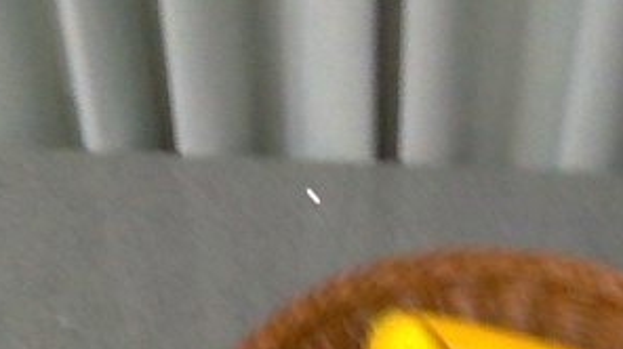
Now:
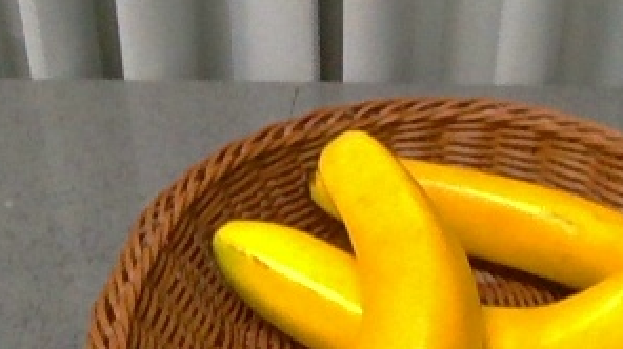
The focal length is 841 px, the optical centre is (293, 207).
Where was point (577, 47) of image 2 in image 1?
out of view
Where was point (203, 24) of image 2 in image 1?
[258, 96]
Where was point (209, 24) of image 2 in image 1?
[264, 96]
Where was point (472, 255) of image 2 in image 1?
out of view
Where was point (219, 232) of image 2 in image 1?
out of view
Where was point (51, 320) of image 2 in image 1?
out of view
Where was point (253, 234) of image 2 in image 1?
out of view
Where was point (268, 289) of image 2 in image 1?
out of view
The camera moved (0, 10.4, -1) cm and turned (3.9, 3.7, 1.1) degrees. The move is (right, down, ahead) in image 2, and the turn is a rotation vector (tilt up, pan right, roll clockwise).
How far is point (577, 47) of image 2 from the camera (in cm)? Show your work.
Match in image 1: out of view, so can't triangulate
Depth ≈ 65.0 cm
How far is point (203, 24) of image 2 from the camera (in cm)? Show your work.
Match in image 1: (258, 96)
Lens distortion: small
With the camera's turn undone = (258, 96) rotated by (-3.9, -3.7, -1.1) degrees = (202, 155)
Disparity in y = 155 − 24 = 131 px
Pixels from centre = 155 − 207 = -52 px
Depth = (focal length × move down − pixels from centre × move ahead) / disparity = (841 × 10.4 − (-52) × (-1)) / 131 = (8746.4 − 52) / 131 = 8694.4 / 131 = 66.4 cm
